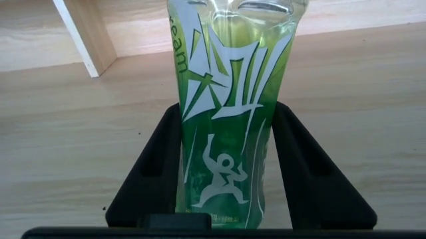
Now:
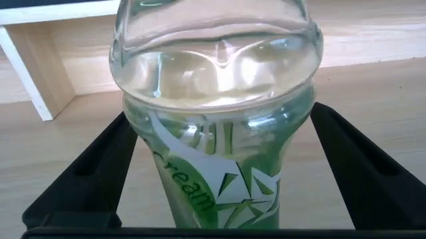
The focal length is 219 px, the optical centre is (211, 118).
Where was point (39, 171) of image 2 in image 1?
[90, 114]
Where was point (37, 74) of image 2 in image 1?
[86, 37]
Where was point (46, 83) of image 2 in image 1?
[93, 45]
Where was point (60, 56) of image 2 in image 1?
[103, 21]
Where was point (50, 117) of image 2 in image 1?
[97, 75]
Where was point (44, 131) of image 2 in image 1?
[93, 86]
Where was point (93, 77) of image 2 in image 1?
[131, 40]
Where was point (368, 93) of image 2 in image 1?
[404, 54]
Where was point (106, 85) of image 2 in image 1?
[142, 48]
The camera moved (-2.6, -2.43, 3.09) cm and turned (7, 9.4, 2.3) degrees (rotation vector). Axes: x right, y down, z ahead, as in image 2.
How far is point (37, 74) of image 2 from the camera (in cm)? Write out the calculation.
Same point in image 1: (86, 37)
Lens distortion: small
With the camera's turn undone = (86, 37) rotated by (-7, -9.4, -2.3) degrees = (36, 65)
Parallax in y = 65 − 74 = -9 px, too small to triangulate
Depth ≈ 36.6 cm
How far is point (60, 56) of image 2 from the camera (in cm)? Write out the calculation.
Same point in image 1: (103, 21)
Lens distortion: small
With the camera's turn undone = (103, 21) rotated by (-7, -9.4, -2.3) degrees = (57, 49)
Parallax in y = 49 − 56 = -7 px, too small to triangulate
Depth ≈ 42.3 cm
